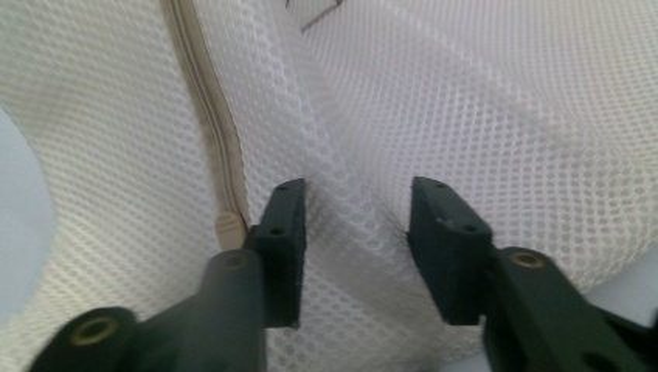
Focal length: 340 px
From the camera, how far is the zipper at (210, 148)? [mm]
Answer: 116 millimetres
How far is it from the zipper at (210, 148) over to the point at (177, 239)? [mm]
Answer: 35 millimetres
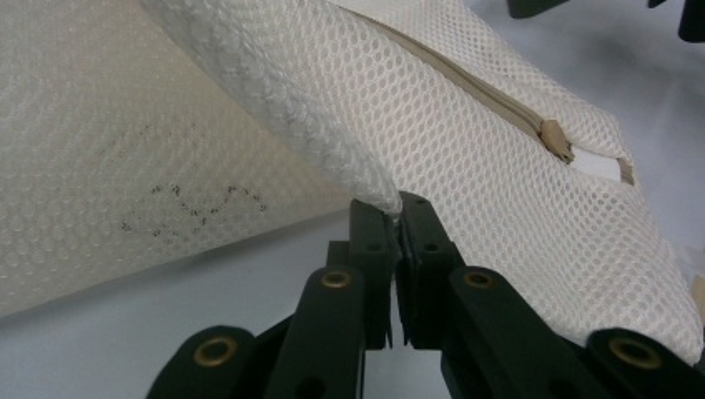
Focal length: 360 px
From the camera, how far is the fabric at (499, 175)? [mm]
Answer: 170 millimetres
How far is it from the fabric at (499, 175) over to the point at (123, 188)? [mm]
Answer: 153 millimetres
